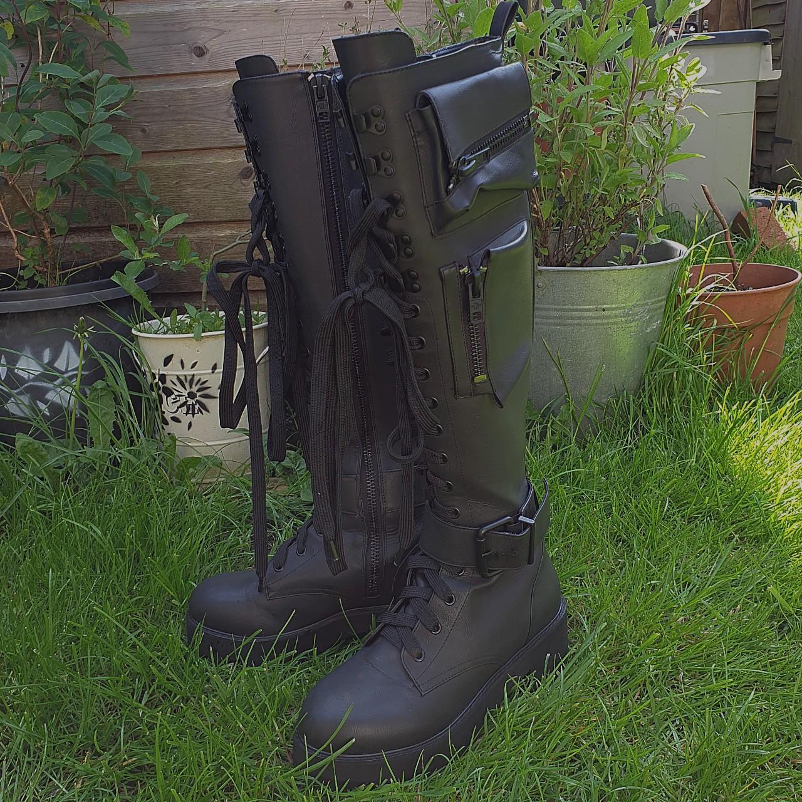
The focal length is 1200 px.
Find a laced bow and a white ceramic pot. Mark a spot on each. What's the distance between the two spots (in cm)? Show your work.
Laced bow: at (274, 356), depth ≈ 93.2 cm
White ceramic pot: at (200, 391), depth ≈ 119.4 cm
Difference in the image plane ≈ 10.4 cm
Depth difference = 119.4 - 93.2 = 26.2 cm
Total distance = sqrt(difference in the image plane^2 + depth difference^2) = sqrt(10.4^2 + 26.2^2) = 28.2 cm
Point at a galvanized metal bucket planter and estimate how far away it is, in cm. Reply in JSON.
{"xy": [598, 324], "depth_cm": 118.0}
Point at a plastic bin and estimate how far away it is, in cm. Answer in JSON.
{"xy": [722, 122], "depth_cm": 178.9}
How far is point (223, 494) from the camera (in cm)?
115.7
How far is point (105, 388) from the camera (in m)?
1.21
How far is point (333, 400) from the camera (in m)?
0.88
